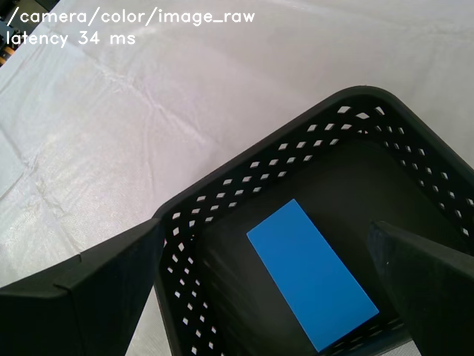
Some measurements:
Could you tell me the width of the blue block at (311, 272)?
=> Roughly 1.7 inches
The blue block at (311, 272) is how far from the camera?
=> Roughly 7.0 inches
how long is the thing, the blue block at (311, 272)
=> Roughly 3.3 inches
